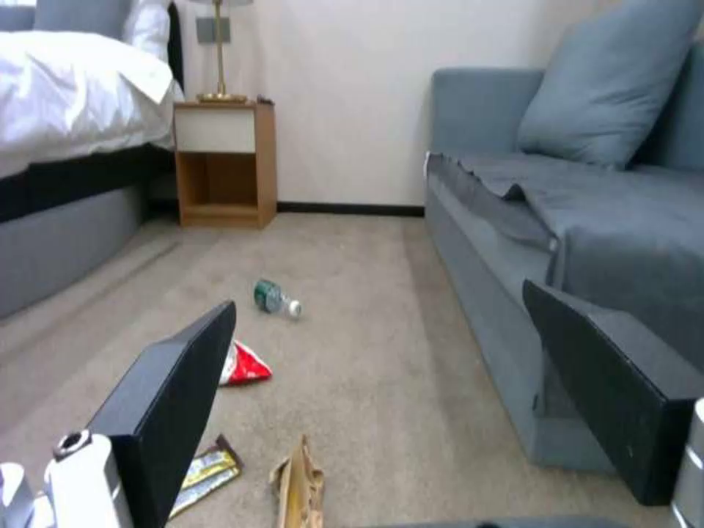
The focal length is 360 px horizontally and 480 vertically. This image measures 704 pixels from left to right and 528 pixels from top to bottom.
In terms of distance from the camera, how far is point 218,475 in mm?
541

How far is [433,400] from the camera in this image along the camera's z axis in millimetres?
708

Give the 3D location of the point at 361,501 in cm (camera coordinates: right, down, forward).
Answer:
(1.4, 26.2, 51.8)

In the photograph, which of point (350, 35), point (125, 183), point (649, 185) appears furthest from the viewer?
point (350, 35)

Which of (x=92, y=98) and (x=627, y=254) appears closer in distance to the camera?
(x=627, y=254)

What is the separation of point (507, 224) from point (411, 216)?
4.509 ft

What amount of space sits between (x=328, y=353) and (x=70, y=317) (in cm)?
71.2

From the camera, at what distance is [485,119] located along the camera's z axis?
1.691 meters

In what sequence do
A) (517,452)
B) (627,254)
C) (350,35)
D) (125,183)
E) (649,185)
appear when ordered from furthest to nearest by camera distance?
(350,35)
(125,183)
(649,185)
(517,452)
(627,254)

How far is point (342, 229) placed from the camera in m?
1.773

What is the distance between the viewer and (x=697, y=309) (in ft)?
1.429

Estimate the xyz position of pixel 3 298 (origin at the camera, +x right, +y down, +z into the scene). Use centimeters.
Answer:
(-90.8, 7.5, 93.4)

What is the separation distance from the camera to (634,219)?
1.599 ft

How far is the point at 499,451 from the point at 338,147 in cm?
153.7

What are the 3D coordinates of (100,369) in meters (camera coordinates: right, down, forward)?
(-0.537, 0.177, 0.766)

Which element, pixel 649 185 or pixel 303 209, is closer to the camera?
pixel 649 185

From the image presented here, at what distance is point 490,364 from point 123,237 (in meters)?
1.413

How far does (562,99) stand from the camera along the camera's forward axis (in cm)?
131.0

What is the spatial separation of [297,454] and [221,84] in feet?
5.092

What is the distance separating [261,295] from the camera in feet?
3.287

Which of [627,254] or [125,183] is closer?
[627,254]

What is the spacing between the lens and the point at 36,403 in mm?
674

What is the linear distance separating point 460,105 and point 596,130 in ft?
2.242
